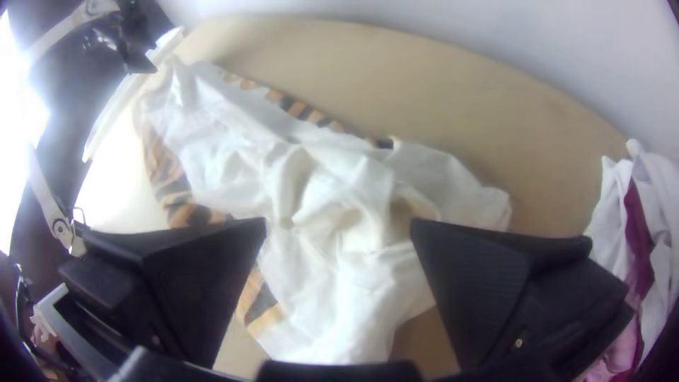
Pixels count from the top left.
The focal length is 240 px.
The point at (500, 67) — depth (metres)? 0.265 m.
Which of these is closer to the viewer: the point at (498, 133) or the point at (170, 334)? Should be the point at (170, 334).
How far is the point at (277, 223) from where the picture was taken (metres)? Around 0.194 m.
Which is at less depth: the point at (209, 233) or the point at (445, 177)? The point at (209, 233) is closer to the camera.
